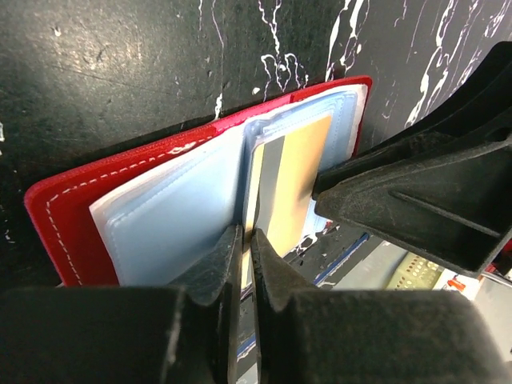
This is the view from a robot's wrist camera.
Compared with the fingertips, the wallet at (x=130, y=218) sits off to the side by 3 cm to the left.
